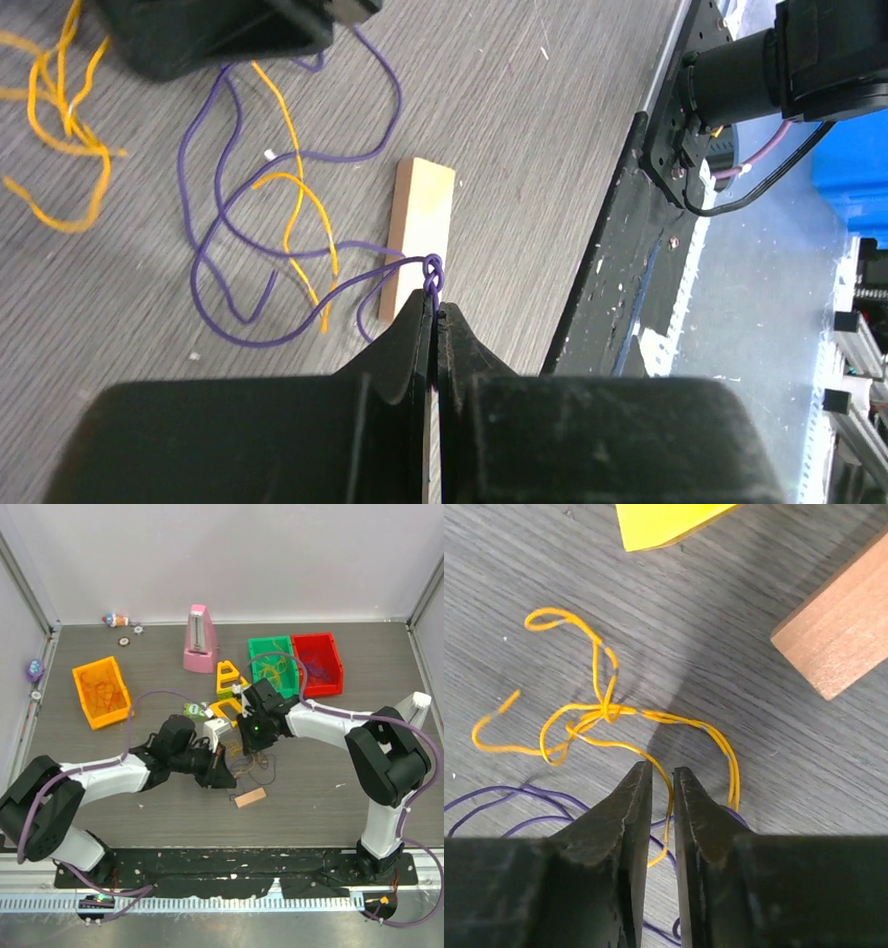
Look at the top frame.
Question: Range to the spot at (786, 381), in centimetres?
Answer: 51.1 centimetres

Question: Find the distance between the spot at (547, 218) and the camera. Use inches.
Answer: 11.0 inches

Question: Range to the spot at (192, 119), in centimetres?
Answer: 16.4 centimetres

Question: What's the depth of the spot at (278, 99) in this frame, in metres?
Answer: 0.183 metres

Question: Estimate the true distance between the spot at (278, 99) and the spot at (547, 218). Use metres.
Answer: 0.168 metres

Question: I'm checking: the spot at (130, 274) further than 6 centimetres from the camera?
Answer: yes

